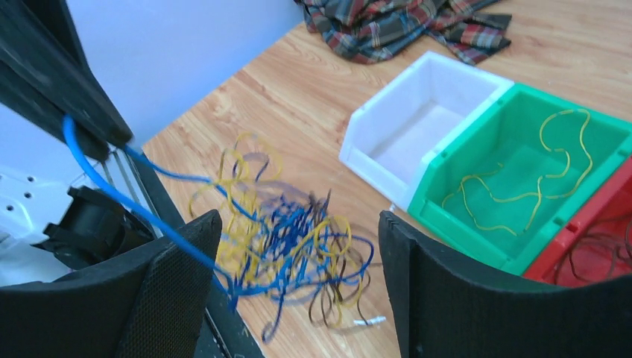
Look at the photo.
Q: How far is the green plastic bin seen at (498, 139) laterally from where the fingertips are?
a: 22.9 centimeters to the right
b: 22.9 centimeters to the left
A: a
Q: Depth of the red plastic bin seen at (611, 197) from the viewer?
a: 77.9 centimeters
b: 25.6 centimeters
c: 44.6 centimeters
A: b
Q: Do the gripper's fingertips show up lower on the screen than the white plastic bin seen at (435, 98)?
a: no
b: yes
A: b
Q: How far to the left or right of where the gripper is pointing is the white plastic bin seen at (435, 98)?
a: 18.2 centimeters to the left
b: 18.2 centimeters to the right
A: b
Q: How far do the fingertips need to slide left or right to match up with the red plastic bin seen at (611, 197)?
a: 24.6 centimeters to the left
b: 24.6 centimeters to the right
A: b
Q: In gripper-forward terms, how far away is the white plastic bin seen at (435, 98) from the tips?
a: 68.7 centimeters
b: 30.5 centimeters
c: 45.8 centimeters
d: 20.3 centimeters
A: b
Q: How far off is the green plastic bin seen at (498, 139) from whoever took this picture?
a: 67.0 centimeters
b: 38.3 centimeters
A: b
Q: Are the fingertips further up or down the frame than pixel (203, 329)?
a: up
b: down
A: a
